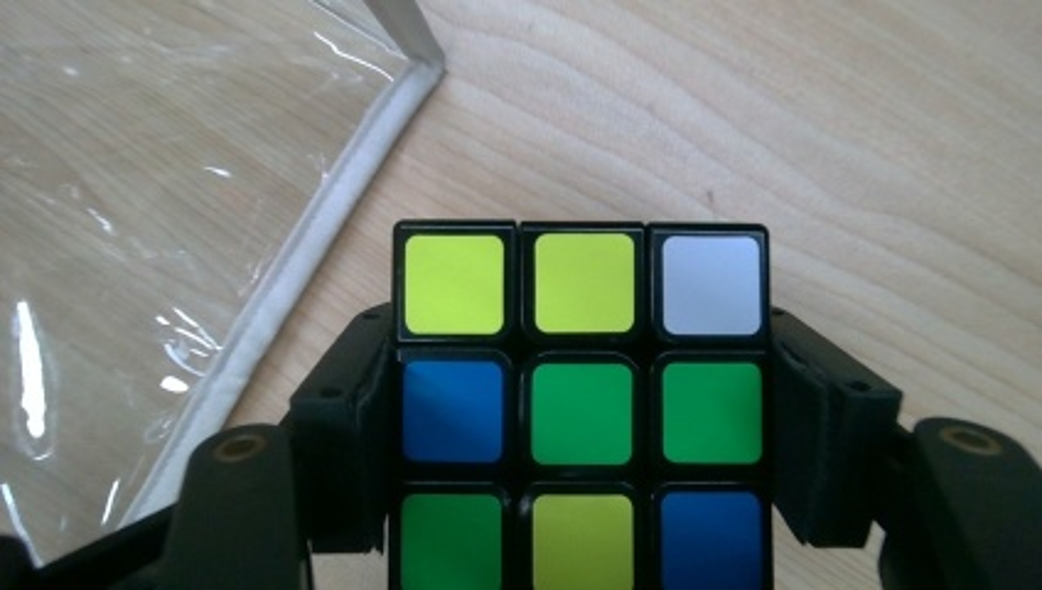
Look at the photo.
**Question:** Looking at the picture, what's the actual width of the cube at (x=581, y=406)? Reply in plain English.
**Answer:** Width-wise, the cube at (x=581, y=406) comes in at 1.5 cm.

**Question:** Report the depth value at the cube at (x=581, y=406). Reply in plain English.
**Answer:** The photo places the cube at (x=581, y=406) at a depth of 8.0 cm.

